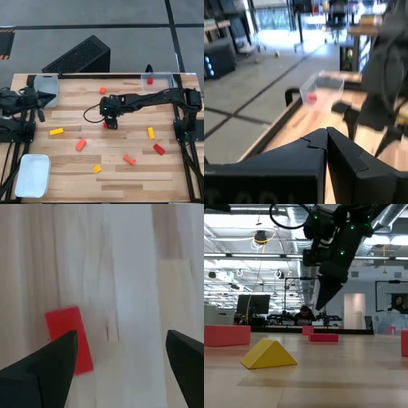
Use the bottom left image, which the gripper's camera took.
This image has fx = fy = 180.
I want the one farther from the camera, the spot at pixel <203, 315> or the red block @ <62, 321>. Tell me briefly.
The spot at pixel <203, 315> sits farther back.

Estimate, in the real 3D scene, the distance from the spot at pixel <90, 251> to the red block @ <62, 321>. Tell me briefly.
Estimated: 0.073 meters.

Range to the spot at pixel <90, 251>? Tell me briefly.
Estimated at 0.180 meters.

how much further back is the spot at pixel <11, 305> compared to the spot at pixel <181, 352>
Tell me briefly.
It's 0.081 meters farther away.

depth from camera for the spot at pixel <56, 225>
Tell me briefly.
0.178 meters from the camera.

Where along the depth axis is the spot at pixel <80, 357>, counting from the camera? Tell me briefly.
Somewhere near 0.158 meters.

Camera-to-spot at pixel <119, 368> range? Tell me briefly.
Roughly 0.177 meters.

